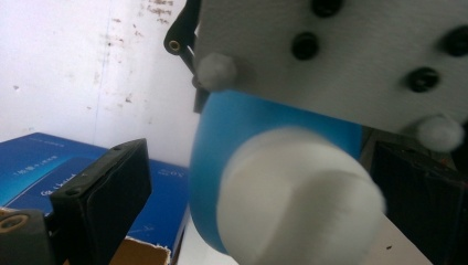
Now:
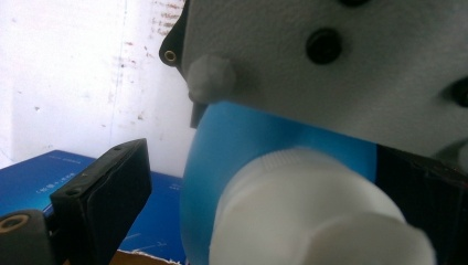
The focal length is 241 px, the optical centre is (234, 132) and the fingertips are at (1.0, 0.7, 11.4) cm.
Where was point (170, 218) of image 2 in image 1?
[158, 202]
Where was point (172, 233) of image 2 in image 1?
[161, 218]
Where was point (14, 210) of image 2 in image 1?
out of view
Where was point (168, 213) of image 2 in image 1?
[156, 198]
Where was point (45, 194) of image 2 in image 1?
[24, 177]
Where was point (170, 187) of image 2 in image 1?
[159, 172]
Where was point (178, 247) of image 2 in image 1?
[166, 232]
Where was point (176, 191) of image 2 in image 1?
[165, 176]
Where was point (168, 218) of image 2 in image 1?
[156, 202]
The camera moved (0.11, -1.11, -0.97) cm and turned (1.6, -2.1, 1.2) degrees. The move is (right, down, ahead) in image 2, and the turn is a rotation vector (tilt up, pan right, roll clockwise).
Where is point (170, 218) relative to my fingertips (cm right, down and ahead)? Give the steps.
Match in image 1: (158, 202)
Lens distortion: small
Corrected for the turn = (158, 202) rotated by (-1.6, 2.1, -1.2) degrees = (169, 210)
Shift in y = 210 - 218 = -8 px, too small to triangulate
Depth ≈ 27.5 cm
Right of the camera = (x - centre x) × depth / focal length = (170 - 234) × 27.5 / 241 = -7.3 cm
Down from the camera = (y - centre y) × depth / focal length = (218 - 132) × 27.5 / 241 = 9.8 cm
From the fingertips = (right, down, depth) - fingertips = (-7.3, 9.8, 27.5) - (1.0, 0.7, 11.4) = (-8.3, 9.1, 16.1) cm
Between the fingers? no
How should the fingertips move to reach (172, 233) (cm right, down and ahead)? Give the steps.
Match in image 1: (161, 218)
Lens distortion: small
Corrected for the turn = (161, 218) rotated by (-1.6, 2.1, -1.2) degrees = (172, 226)
Shift in y = 226 - 233 = -7 px, too small to triangulate
Depth ≈ 25.2 cm
Right of the camera = (x - centre x) × depth / focal length = (172 - 234) × 25.2 / 241 = -6.5 cm
Down from the camera = (y - centre y) × depth / focal length = (233 - 132) × 25.2 / 241 = 10.6 cm
From the fingertips = (right, down, depth) - fingertips = (-6.5, 10.6, 25.2) - (1.0, 0.7, 11.4) = (-7.5, 9.9, 13.8) cm
Between the fingers? no
